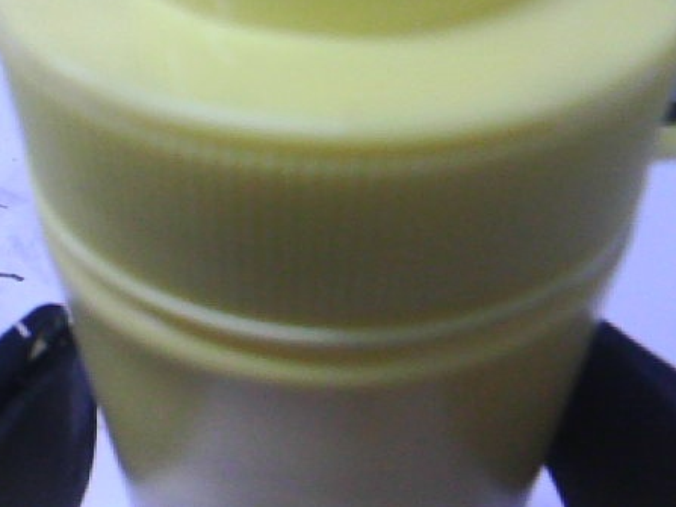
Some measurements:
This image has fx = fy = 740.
[request] Is the bottle at 338,105 less than 10 cm away from the gripper tips or not? (Y/N)
[reply] Y
